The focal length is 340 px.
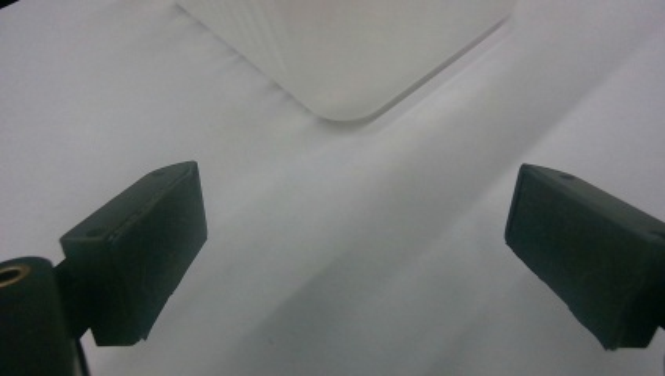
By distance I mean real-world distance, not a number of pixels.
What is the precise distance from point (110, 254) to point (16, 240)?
14.7cm

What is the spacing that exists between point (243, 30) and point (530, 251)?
0.509 feet

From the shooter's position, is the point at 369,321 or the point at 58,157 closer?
the point at 369,321

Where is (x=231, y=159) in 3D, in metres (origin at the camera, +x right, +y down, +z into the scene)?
(-0.049, -0.014, 0.165)

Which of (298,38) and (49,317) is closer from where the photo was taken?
(49,317)

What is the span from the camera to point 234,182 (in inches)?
6.15

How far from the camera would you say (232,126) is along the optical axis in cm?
17.8

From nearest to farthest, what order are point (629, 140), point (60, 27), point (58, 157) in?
point (629, 140), point (58, 157), point (60, 27)

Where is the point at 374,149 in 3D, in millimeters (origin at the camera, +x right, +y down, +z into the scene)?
(18, -17, 153)

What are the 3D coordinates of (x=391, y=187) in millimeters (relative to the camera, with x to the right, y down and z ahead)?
(24, 0, 140)

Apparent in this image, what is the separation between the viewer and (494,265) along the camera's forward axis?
116 mm

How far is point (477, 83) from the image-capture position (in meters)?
0.163

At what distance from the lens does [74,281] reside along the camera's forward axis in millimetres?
63

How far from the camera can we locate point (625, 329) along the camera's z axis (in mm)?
63

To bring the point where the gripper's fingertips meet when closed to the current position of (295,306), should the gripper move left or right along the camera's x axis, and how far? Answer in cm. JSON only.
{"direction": "left", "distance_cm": 2.3}

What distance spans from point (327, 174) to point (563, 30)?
144 millimetres

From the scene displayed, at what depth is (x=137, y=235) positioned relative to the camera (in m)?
0.069

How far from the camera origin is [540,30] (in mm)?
176

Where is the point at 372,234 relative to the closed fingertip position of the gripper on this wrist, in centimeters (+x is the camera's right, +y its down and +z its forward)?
(0.5, 1.6, 1.8)

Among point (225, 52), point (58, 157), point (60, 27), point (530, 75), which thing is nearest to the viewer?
point (530, 75)

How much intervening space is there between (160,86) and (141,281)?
0.574 ft

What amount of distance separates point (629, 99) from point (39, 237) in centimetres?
27.1

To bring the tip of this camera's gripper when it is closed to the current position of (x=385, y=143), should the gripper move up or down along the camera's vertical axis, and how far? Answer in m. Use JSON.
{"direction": "up", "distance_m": 0.022}

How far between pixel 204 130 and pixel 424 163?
0.114 metres

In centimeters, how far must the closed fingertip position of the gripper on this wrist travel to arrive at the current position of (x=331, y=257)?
3.1

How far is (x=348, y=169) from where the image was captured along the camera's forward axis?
14.9cm
